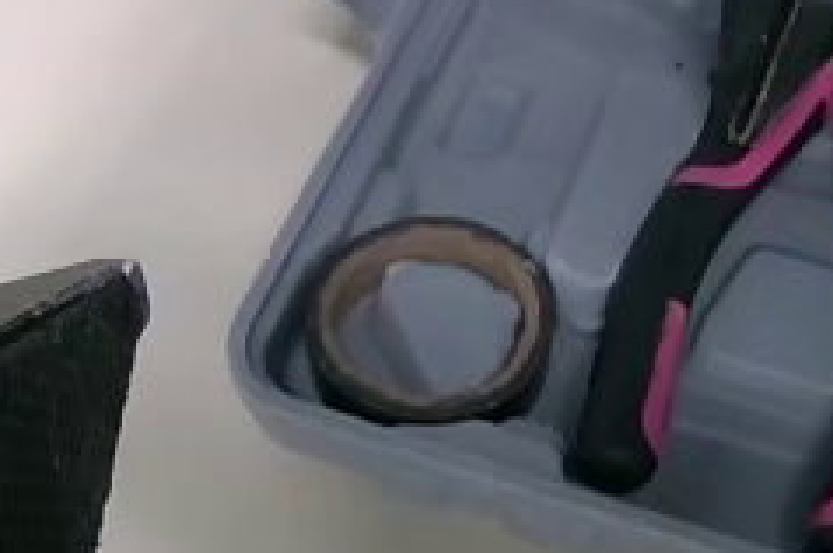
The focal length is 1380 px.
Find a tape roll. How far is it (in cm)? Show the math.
Position in the image: (428, 239)
Edge pixels: (309, 322), (554, 322)
Size in pixels = 554 - 309 = 245 px
Physical size ~ 4.1 cm
Distance = focal length * physical size / size in pixels = 1380 * 4.1 / 245 = 23.1 cm
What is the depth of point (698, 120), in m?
0.265
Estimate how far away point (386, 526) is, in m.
0.220
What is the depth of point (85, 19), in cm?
29.0
